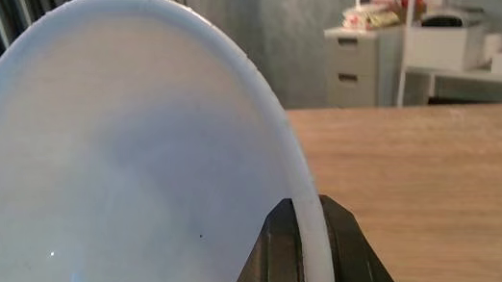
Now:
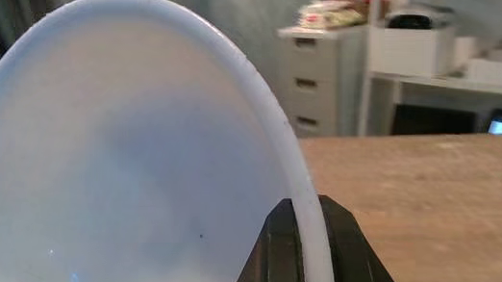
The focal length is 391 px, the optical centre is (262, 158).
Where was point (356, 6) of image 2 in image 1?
[394, 8]
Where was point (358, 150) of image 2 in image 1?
[389, 115]
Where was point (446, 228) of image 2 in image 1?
[445, 153]
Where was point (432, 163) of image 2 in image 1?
[444, 121]
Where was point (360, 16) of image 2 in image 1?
[397, 18]
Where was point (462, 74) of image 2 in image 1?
[489, 67]
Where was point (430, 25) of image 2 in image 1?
[461, 24]
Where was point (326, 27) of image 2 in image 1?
[366, 28]
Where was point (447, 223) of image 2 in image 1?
[447, 151]
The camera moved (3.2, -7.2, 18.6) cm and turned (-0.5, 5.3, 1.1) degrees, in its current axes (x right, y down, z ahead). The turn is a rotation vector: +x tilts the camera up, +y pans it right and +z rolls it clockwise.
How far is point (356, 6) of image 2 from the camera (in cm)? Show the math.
In image 1: (394, 8)
Lens distortion: small
Corrected for the turn = (394, 8) rotated by (0.5, -5.3, -1.1) degrees = (352, 6)
Shift in x = 352 − 356 = -4 px, too small to triangulate
Estimated depth ≈ 124.3 cm
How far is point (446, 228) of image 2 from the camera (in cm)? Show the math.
In image 1: (445, 153)
Lens distortion: small
Corrected for the turn = (445, 153) rotated by (0.5, -5.3, -1.1) degrees = (402, 147)
Shift in y = 147 − 228 = -81 px
Pixels from centre = 147 − 158 = -11 px
Depth = (focal length × move down − pixels from centre × move ahead) / shift = (391 × (-7.2) − (-11) × 18.6) / (-81) = (-2815.2 − (-204.6)) / (-81) = -2610.6 / (-81) = 32.2 cm
